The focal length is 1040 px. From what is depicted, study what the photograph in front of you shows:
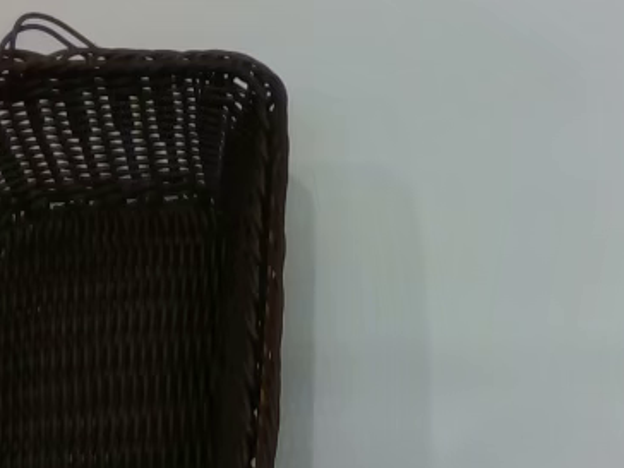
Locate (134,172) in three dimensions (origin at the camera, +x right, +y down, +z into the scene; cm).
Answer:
(-9.9, -3.4, 59.5)

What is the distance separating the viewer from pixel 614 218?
58.0 cm

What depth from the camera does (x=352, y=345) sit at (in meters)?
0.54

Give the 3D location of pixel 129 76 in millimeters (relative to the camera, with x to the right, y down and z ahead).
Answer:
(-94, -81, 553)

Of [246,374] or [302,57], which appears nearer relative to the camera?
[246,374]

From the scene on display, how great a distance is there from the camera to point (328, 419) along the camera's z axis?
51.6 cm

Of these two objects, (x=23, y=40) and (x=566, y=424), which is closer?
(x=566, y=424)

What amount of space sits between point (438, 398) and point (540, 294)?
85 mm

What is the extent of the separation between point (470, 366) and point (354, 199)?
0.13 m

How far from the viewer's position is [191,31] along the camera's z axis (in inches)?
27.10

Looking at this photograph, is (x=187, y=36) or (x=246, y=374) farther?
(x=187, y=36)

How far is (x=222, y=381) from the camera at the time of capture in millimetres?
520

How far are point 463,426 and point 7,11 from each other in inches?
16.35

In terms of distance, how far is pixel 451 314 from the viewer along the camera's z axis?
0.55 metres

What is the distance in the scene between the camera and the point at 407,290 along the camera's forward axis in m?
0.56

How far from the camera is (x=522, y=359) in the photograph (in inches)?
20.83

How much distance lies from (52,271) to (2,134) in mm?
78

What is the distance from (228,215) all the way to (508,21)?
23.8cm

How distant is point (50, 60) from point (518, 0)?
1.012ft

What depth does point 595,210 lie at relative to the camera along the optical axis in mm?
584

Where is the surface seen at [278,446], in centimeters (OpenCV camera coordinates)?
(-1.7, 10.5, 50.8)
